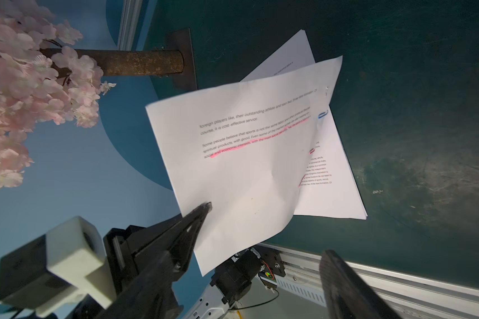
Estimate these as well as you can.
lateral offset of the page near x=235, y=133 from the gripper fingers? Left by 0.8 cm
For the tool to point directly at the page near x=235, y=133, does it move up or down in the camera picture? Up
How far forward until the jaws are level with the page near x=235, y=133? 10.4 cm
